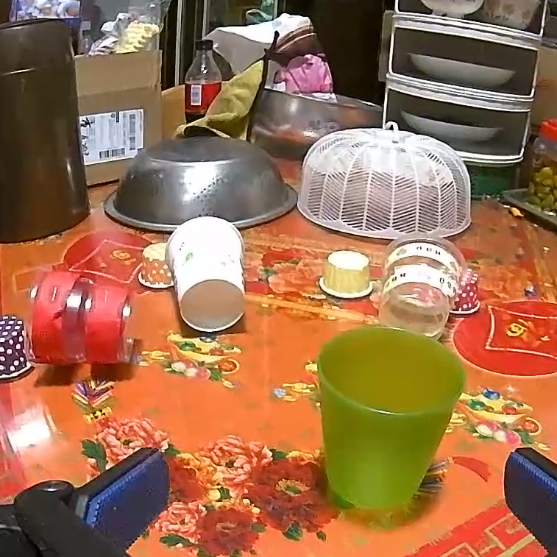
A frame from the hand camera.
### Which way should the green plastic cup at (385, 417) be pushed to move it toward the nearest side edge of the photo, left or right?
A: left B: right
B: right

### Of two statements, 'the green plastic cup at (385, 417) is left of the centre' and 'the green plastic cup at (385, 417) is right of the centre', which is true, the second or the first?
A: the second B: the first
A: the second

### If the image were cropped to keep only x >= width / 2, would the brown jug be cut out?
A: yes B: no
A: yes

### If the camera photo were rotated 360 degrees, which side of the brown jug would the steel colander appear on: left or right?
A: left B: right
B: right

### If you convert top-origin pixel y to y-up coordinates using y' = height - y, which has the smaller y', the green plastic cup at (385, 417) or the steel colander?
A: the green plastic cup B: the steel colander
A: the green plastic cup

